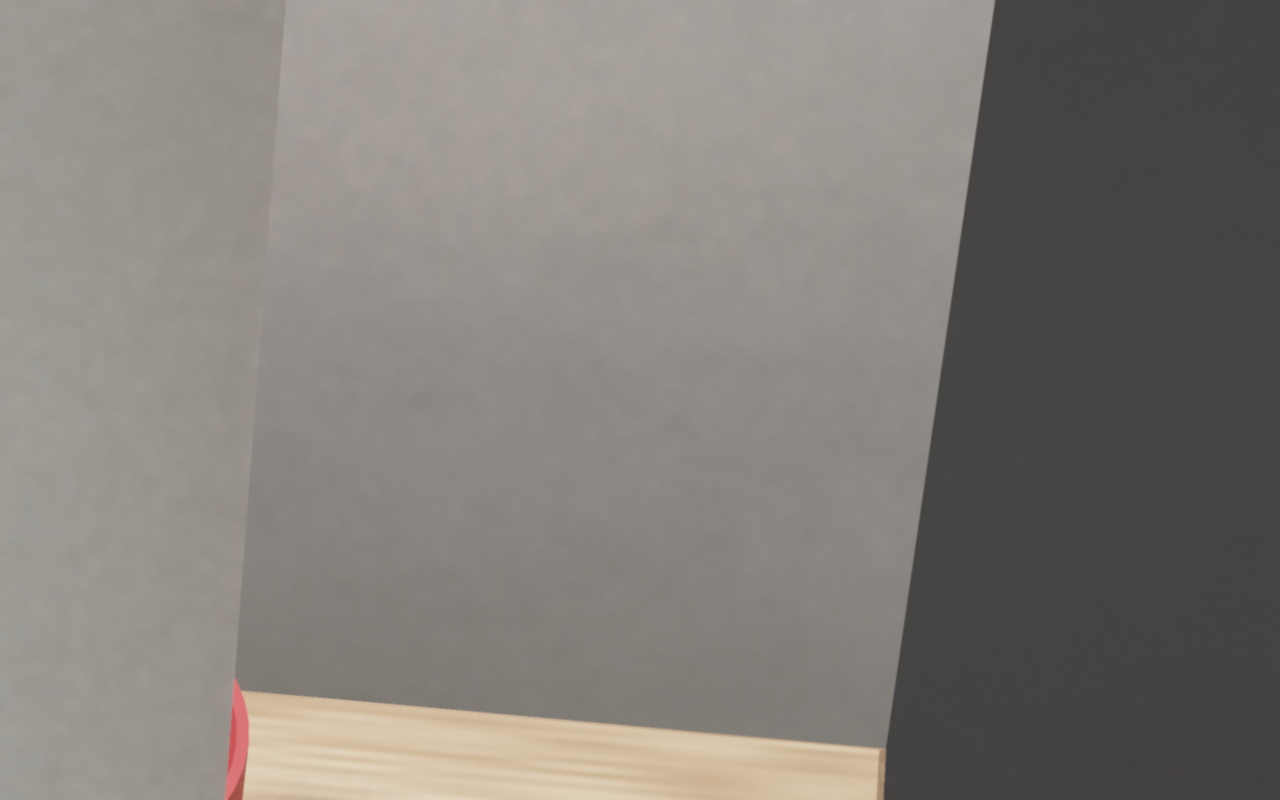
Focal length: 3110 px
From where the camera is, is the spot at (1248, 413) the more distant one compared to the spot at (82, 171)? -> Yep.
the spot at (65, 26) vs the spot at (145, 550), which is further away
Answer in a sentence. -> I think the spot at (145, 550).
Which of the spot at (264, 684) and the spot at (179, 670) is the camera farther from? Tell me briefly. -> The spot at (264, 684), I'd say.
